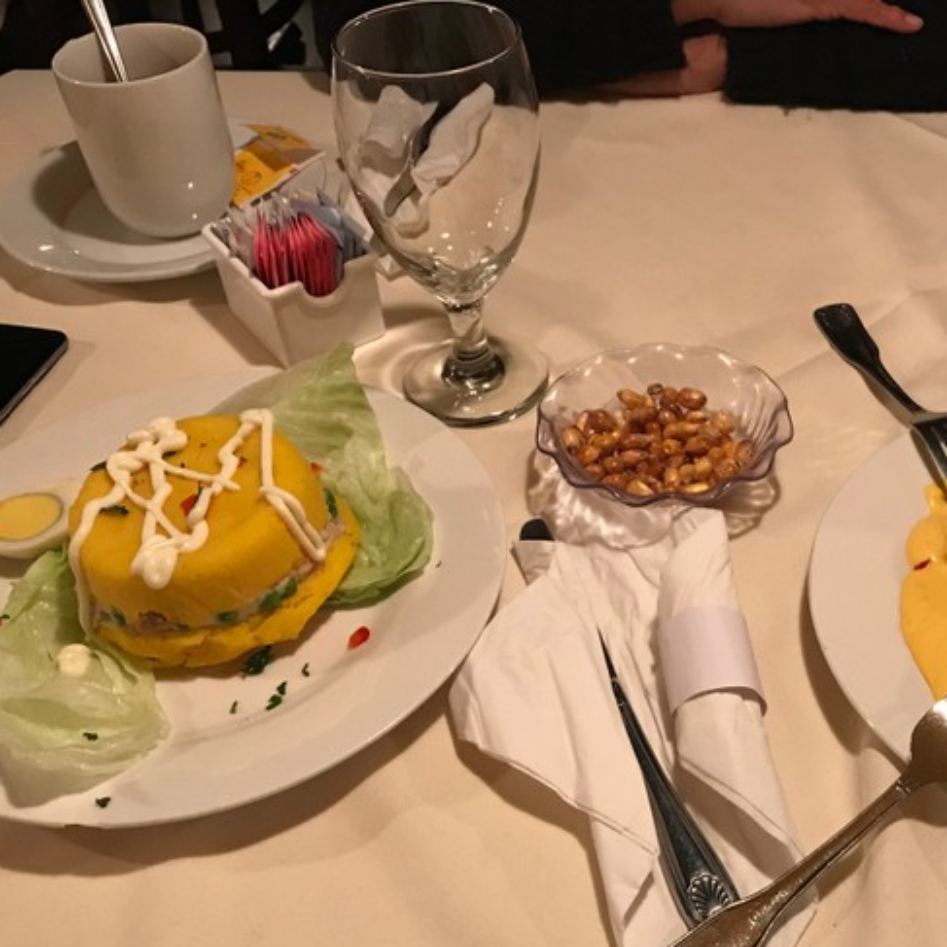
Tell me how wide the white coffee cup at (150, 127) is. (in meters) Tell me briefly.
0.076 metres, roughly.
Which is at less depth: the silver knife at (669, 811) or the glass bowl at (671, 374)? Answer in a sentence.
The silver knife is the nearer one.
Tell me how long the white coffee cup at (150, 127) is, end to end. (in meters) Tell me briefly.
Looks like 0.114 metres.
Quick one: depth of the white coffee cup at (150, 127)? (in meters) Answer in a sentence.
I'd say 0.785 metres.
